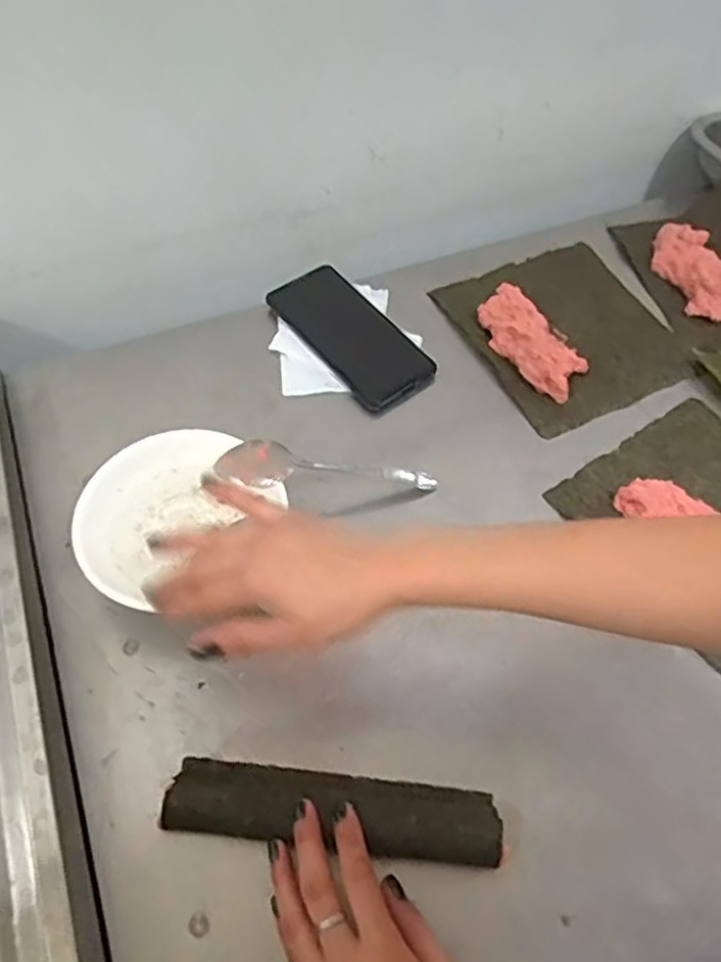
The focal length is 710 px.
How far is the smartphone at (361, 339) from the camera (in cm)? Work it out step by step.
Edges: (296, 278), (409, 398)
Actual size across the view ≈ 15.1 cm
Size in the image = √((409 - 296)² + (398 - 278)²) = 165 px
Depth = focal length · actual size / size in the image = 710 · 15.1 / 165 = 65.0 cm
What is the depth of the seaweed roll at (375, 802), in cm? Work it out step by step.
Edges: (164, 793), (502, 834)
Actual size across the view ≈ 20.6 cm
Size in the image = √((502 - 164)² + (834 - 793)²) = 340 px
Depth = focal length · actual size / size in the image = 710 · 20.6 / 340 = 43.0 cm
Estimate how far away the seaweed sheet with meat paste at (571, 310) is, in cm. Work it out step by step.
Edges: (429, 293), (686, 377)
Actual size across the view ≈ 24.8 cm
Size in the image = √((686 - 429)² + (377 - 293)²) = 270 px
Depth = focal length · actual size / size in the image = 710 · 24.8 / 270 = 65.2 cm
